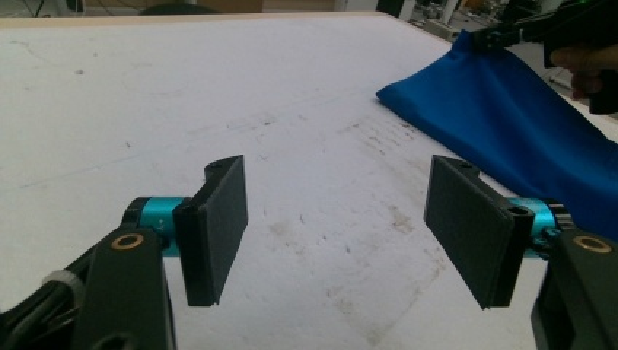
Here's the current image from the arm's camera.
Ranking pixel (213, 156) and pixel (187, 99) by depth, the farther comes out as pixel (187, 99).
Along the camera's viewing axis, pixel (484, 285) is three inches out.
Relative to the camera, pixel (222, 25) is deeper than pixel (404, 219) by seven inches.
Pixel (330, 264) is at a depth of six inches.
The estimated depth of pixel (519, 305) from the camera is seven inches.
